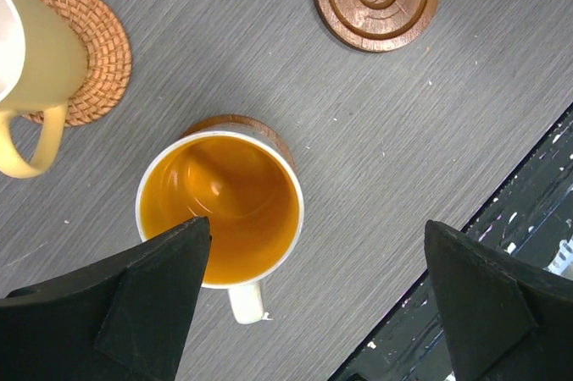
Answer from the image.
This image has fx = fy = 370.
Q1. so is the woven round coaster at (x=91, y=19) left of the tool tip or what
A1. Yes.

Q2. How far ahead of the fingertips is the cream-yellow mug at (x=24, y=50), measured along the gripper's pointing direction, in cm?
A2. That'd be 8.2 cm.

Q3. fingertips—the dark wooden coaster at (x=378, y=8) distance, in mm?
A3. 233 mm, roughly.

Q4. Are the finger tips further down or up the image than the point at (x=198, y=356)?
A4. The finger tips are further up in the image.

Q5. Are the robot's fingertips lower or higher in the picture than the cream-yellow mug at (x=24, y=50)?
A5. In the picture, the robot's fingertips appear lower than the cream-yellow mug at (x=24, y=50).

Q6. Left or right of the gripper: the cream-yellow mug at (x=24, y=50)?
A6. I'm going with left.

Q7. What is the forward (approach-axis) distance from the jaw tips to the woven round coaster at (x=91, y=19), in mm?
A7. That'd be 185 mm.

